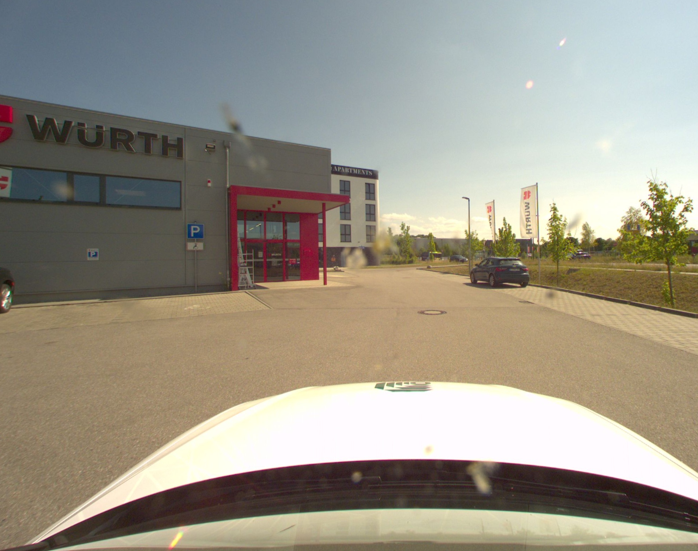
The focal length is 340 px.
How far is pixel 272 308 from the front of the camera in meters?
10.3

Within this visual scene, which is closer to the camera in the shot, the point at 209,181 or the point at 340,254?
the point at 209,181

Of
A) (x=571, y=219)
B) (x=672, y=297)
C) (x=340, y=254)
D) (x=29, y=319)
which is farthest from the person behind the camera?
(x=340, y=254)

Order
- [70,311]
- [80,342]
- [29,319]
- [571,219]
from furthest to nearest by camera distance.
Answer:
[571,219] > [70,311] > [29,319] > [80,342]

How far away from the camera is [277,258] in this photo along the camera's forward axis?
24.1m

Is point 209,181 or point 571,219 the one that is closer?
point 209,181

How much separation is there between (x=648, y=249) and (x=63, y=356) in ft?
59.4

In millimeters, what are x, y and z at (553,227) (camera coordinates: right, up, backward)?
(12758, 2925, -19489)

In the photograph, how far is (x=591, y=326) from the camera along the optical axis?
6436mm

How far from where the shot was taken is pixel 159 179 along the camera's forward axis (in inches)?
565

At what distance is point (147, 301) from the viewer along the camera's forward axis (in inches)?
518

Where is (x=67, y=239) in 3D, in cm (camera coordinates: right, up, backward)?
(-958, 131, -1342)

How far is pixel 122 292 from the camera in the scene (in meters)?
14.2

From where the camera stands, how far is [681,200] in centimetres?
1168

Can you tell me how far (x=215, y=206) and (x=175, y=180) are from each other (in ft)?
5.47

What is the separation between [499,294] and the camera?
469 inches

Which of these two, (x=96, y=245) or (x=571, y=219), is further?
(x=571, y=219)

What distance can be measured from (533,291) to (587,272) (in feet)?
41.4

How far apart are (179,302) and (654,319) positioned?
13414 millimetres

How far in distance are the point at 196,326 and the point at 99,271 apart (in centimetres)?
814

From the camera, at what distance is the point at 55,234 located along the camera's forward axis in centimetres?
1325

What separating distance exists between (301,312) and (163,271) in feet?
25.8

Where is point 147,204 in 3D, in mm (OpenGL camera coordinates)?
(-7613, 2779, -14354)
